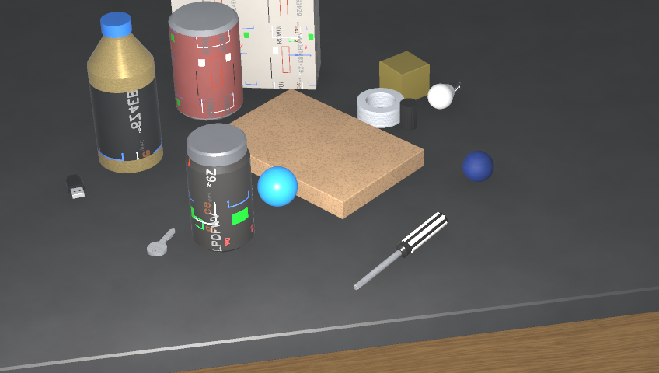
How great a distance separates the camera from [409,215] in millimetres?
1460

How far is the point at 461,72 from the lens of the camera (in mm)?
1686

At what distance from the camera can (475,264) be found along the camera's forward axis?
1394 millimetres

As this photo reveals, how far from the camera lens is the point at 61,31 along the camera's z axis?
5.855ft

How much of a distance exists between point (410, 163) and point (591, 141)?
20.0 centimetres

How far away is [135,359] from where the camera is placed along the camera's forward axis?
1.305m

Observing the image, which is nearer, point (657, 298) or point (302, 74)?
point (657, 298)

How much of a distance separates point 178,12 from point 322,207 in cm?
27.9

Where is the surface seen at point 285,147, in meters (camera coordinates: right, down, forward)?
(-0.045, -0.040, 1.527)

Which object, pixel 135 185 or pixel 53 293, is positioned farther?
pixel 135 185

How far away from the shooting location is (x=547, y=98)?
1.636 metres

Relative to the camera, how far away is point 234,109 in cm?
161.5

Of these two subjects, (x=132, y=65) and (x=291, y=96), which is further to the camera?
(x=291, y=96)

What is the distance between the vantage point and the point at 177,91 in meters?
1.608

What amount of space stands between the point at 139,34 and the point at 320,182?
0.410 metres

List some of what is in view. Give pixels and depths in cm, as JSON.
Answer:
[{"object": "cube", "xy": [405, 75], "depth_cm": 161.0}, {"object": "ball", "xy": [478, 166], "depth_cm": 148.5}]

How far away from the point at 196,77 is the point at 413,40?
0.299 meters

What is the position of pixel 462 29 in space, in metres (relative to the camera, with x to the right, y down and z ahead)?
(0.158, -0.185, 1.768)
